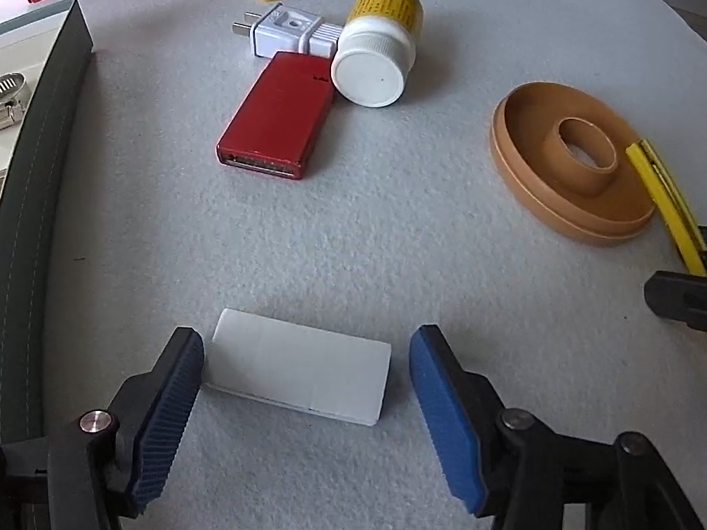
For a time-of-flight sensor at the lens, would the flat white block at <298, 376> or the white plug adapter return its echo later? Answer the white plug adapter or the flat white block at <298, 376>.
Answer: the white plug adapter
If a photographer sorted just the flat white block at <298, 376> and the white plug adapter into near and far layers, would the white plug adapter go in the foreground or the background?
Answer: the background
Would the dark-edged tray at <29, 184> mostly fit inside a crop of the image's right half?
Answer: no
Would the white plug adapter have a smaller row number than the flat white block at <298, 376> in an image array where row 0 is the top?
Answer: yes
